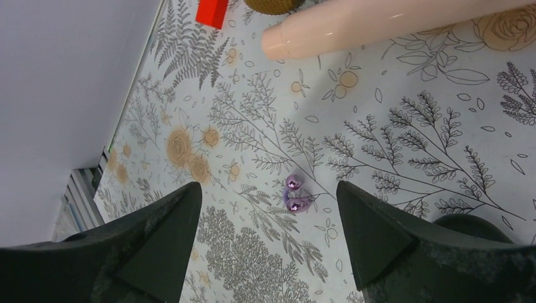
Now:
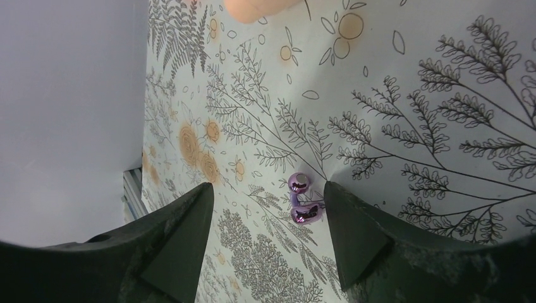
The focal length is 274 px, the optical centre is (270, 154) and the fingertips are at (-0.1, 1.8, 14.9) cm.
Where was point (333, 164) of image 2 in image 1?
[322, 169]
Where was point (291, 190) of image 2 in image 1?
[286, 188]
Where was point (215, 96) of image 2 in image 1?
[220, 109]
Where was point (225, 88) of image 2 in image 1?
[233, 103]
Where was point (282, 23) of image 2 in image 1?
[297, 66]
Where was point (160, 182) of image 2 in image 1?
[129, 182]
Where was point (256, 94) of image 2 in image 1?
[264, 112]
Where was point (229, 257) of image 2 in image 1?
[204, 251]
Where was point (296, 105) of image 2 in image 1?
[299, 124]
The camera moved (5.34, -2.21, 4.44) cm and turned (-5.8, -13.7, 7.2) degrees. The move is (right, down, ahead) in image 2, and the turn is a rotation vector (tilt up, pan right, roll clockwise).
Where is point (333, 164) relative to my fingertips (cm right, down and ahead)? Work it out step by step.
In image 1: (322, 169)
Lens distortion: small
Corrected for the turn = (322, 169) rotated by (5.8, 13.7, -7.2) degrees = (394, 130)
Shift in x = 394 − 333 = 61 px
Pixels from centre = 394 − 270 = 124 px
Depth = (focal length × move right − pixels from centre × move ahead) / shift = (274 × 5.34 − 124 × 4.44) / 61 = (1463.16 − 550.56) / 61 = 912.6 / 61 = 15.0 cm
Right of the camera = (x − centre x) × depth / focal length = (333 − 270) × 15.0 / 274 = 3.4 cm
Down from the camera = (y − centre y) × depth / focal length = (164 − 154) × 15.0 / 274 = 0.5 cm
Offset = (right, down, depth) − fingertips = (3.4, 0.5, 15.0) − (-0.1, 1.8, 14.9) = (3.5, -1.3, 0.1) cm
Between the fingers? maybe
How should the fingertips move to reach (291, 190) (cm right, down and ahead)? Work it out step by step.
In image 1: (286, 188)
Lens distortion: small
Corrected for the turn = (286, 188) rotated by (5.8, 13.7, -7.2) degrees = (356, 154)
Shift in x = 356 − 291 = 65 px
Pixels from centre = 356 − 270 = 86 px
Depth = (focal length × move right − pixels from centre × move ahead) / shift = (274 × 5.34 − 86 × 4.44) / 65 = (1463.16 − 381.84) / 65 = 1081.32 / 65 = 16.6 cm
Right of the camera = (x − centre x) × depth / focal length = (291 − 270) × 16.6 / 274 = 1.3 cm
Down from the camera = (y − centre y) × depth / focal length = (190 − 154) × 16.6 / 274 = 2.2 cm
Offset = (right, down, depth) − fingertips = (1.3, 2.2, 16.6) − (-0.1, 1.8, 14.9) = (1.4, 0.4, 1.7) cm
Between the fingers? maybe
